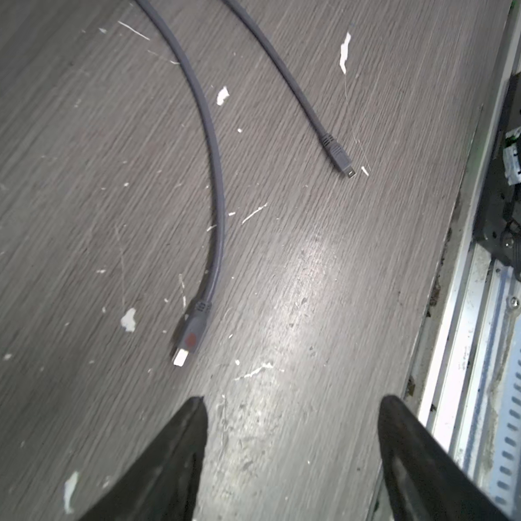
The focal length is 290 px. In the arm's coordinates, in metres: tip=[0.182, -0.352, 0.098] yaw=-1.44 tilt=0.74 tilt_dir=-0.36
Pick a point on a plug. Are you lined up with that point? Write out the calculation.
Plug: pixel (197, 317)
Going straight down, the gripper lands at: (231, 366)
Gap right in the image ≈ -0.021 m
Gap up in the image ≈ 0.027 m
Image right, in the arm's axes = (cos(yaw), sin(yaw)) = (cos(-1.44), sin(-1.44)) = (0.130, -0.991)
Image up, in the arm's axes = (-sin(yaw), cos(yaw)) = (0.991, 0.130)
Move = gap right * image right + gap up * image up = -0.021 * (0.130, -0.991) + 0.027 * (0.991, 0.130) = (0.024, 0.024) m
Goal = tip + move = (0.182, -0.352) + (0.024, 0.024) = (0.206, -0.328) m
Length of the move = sqrt(0.024^2 + 0.024^2) = 0.034 m
Lined up (within 0.02 m)? 0.034 >= 0.02, so no
